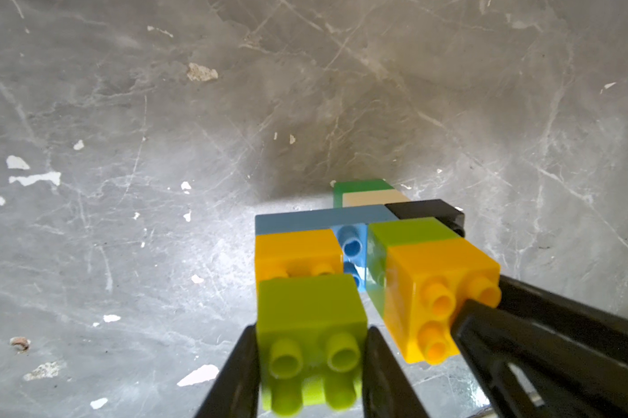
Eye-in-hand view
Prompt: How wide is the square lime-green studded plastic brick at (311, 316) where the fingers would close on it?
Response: Around 0.029 m

